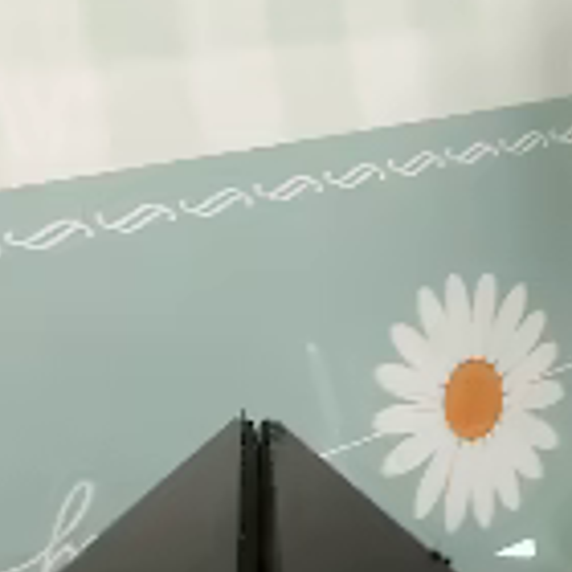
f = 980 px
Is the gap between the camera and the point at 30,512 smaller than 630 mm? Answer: yes
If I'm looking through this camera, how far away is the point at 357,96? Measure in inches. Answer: 16.5 in
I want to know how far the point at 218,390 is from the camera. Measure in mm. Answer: 384 mm
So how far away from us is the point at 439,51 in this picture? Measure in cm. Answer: 44.3 cm
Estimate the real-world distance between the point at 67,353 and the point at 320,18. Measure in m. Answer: 0.174 m
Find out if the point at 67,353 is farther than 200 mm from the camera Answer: yes
